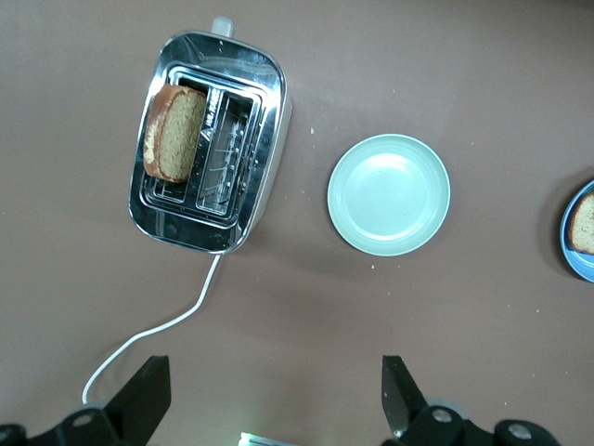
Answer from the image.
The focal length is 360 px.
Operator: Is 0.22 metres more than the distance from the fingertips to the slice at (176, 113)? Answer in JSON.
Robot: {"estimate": false}
